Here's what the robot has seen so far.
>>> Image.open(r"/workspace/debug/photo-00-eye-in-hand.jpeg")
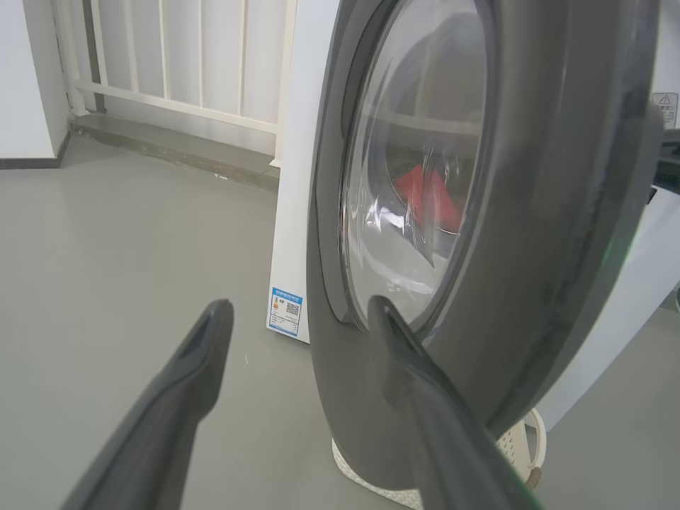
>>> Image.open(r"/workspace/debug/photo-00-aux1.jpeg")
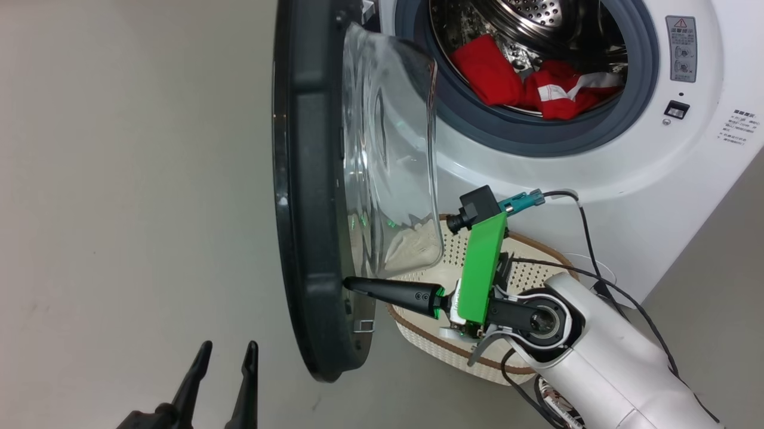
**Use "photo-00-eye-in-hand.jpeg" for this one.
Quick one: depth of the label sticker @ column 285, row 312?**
About 675 mm.

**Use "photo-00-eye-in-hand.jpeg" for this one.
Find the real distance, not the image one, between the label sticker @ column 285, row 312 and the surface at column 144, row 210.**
Roughly 639 mm in a straight line.

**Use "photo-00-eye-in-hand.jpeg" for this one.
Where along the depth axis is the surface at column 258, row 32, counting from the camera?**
It's roughly 1179 mm from the lens.

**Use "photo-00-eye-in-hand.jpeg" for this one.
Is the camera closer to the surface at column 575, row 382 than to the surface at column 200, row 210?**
Yes.

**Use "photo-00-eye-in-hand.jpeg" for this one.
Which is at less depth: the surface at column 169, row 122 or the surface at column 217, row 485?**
The surface at column 217, row 485, by the look of it.

